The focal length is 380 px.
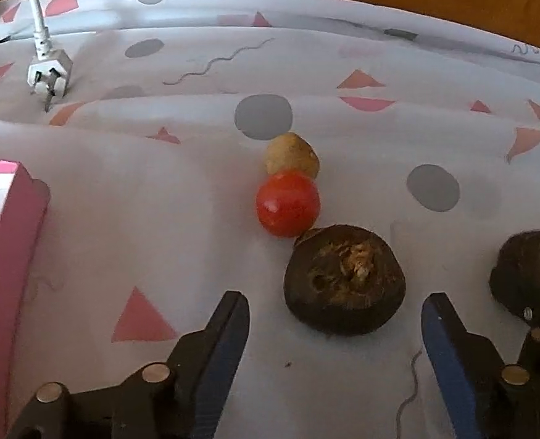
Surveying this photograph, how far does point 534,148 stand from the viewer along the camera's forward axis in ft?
0.64

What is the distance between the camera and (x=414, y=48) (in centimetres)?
26.3

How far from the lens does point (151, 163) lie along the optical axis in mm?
181

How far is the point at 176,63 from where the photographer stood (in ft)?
0.79

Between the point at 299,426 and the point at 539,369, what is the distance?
8.2cm

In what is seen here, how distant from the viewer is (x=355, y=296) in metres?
0.13

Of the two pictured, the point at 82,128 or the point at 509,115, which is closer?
the point at 82,128

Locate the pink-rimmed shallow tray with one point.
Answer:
(7, 257)

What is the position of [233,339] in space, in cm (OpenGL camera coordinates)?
(-1.1, -3.5, -10.7)

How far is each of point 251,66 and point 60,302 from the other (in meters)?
0.18

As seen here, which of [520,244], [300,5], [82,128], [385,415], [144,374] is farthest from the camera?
[300,5]

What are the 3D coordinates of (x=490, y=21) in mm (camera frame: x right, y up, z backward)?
(203, 189, -279)

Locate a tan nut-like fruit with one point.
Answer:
(292, 155)

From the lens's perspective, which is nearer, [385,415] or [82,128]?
[385,415]

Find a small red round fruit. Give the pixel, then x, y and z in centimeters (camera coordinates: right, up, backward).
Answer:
(288,204), at (0.8, 0.6, -15.6)

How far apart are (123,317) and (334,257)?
3.40 inches

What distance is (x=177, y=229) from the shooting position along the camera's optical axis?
6.44 inches

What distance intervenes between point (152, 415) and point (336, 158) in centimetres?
15.7

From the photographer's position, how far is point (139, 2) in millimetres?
258

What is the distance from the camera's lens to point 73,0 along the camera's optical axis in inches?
10.00
